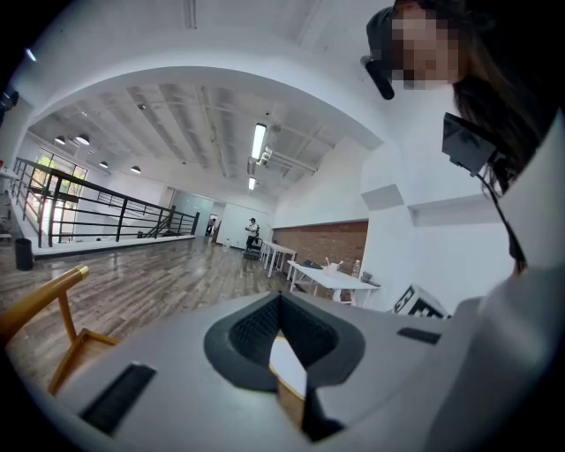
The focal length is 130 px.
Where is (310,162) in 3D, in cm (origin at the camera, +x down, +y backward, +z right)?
(-169.9, -334.1, 78.4)

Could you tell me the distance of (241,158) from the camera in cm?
444.3

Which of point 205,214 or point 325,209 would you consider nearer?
point 325,209

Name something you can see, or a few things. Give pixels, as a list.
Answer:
- distant person (252, 231)

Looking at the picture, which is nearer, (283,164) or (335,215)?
(335,215)

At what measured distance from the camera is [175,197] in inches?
185.58

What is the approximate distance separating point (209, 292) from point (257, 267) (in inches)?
86.94

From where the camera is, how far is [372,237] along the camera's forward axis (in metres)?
1.195

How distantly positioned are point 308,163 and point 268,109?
171.2 centimetres

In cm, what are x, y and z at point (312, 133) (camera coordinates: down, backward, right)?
(-189.8, -237.9, 65.4)

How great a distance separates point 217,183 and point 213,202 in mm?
874

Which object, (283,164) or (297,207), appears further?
(297,207)

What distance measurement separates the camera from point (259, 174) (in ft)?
15.232

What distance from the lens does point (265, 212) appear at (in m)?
5.891

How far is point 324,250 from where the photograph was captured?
7.437 ft

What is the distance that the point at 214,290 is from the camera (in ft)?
5.806

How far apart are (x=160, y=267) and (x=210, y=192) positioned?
4.109 metres

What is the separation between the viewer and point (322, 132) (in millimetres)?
2239
